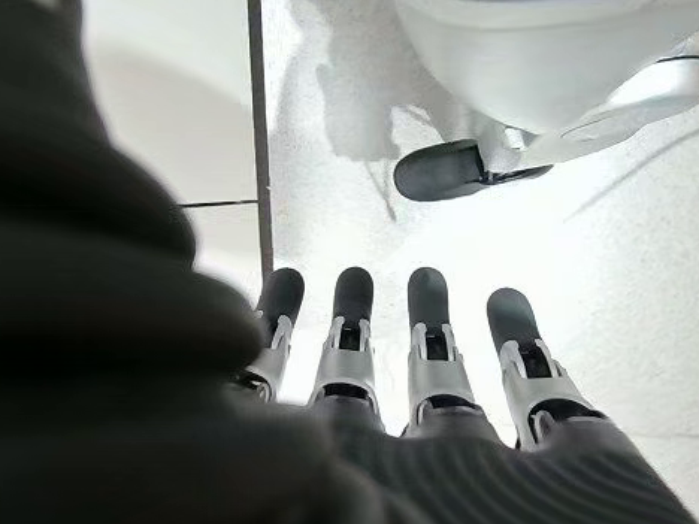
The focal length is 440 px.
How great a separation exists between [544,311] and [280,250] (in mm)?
353

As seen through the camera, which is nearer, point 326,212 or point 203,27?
point 203,27

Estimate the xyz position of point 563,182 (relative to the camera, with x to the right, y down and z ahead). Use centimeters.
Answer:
(25.9, -9.5, 54.0)

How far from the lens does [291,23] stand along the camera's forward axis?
0.558 metres

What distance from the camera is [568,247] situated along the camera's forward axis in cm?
54.7

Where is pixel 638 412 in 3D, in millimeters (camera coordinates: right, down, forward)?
(365, 191, 555)

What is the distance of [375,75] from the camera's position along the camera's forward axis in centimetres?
55.3

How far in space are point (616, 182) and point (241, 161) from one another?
17.11 inches

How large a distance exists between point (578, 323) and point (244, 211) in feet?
1.408

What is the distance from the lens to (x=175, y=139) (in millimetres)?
388

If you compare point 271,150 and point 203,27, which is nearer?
point 203,27

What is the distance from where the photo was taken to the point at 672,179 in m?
0.519

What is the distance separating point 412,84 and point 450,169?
0.402 feet

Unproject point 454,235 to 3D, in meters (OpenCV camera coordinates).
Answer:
(0.135, -0.034, 0.568)

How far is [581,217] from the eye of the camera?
54.1 centimetres

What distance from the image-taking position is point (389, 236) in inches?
22.84

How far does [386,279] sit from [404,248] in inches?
1.89

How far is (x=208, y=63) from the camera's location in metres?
0.425

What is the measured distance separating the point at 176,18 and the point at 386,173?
0.932 ft

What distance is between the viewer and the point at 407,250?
0.579 metres
